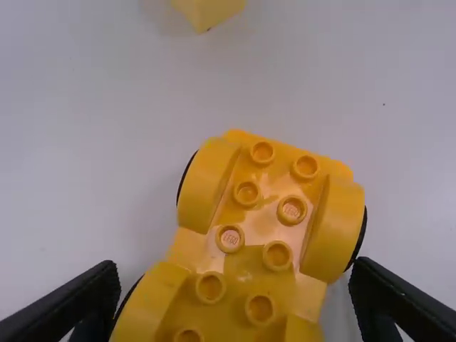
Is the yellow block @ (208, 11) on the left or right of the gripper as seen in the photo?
Left

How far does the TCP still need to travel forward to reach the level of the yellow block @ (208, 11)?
9.7 centimetres

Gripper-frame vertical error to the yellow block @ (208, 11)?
Up 8.5 centimetres

